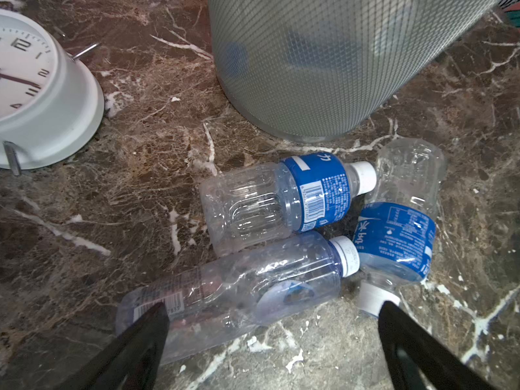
State the lateral offset of the barcode at (311, 190) with respect to the gripper tips.
a: 1.3 inches left
b: 1.3 inches right
=> b: 1.3 inches right
Please say distance from gripper finger tip until the blue-labelled bottle at (396, 229).
a: 3.1 inches
b: 5.4 inches
=> b: 5.4 inches
Are my fingertips within 6 inches of the white clock?
a: Yes
b: No
=> b: No
